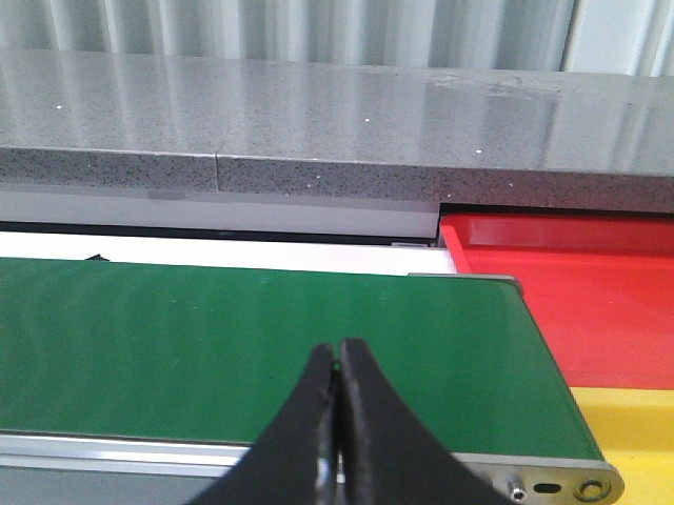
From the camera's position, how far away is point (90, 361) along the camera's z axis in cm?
27.6

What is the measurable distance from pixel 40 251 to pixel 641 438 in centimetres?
53.1

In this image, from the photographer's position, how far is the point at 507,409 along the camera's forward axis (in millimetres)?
253

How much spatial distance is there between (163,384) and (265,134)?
358 mm

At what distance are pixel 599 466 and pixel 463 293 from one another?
0.136m

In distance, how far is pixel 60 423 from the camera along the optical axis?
0.783 feet

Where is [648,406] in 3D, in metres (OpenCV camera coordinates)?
(0.188, 0.100, 0.313)

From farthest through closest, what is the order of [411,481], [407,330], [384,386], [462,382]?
[407,330] → [462,382] → [384,386] → [411,481]

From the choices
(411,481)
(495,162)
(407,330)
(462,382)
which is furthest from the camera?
(495,162)

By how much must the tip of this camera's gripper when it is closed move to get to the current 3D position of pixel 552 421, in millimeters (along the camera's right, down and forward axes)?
(100, 54, 131)

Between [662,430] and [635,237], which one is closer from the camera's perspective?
[662,430]

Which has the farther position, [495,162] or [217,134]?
[217,134]

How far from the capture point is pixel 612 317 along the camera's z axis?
0.440 m

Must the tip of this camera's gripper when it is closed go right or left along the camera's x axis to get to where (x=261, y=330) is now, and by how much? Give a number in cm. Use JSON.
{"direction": "left", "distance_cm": 4.5}

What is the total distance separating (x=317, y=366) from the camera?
9.8 cm

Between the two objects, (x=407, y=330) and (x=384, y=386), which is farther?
(x=407, y=330)

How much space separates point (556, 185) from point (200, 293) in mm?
351

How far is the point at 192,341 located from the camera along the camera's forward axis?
292 millimetres

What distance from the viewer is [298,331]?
30.2 cm

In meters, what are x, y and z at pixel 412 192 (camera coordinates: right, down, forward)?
(0.077, -0.047, 0.510)

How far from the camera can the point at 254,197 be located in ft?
1.734

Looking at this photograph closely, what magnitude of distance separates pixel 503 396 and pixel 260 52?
0.825 meters

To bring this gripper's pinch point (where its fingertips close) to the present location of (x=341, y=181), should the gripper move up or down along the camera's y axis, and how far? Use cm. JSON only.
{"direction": "up", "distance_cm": 9.0}

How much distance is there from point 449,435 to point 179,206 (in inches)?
15.34

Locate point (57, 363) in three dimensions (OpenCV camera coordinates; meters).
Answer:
(-0.144, 0.064, 0.273)

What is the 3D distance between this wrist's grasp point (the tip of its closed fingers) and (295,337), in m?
0.184

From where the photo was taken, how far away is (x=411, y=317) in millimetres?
317
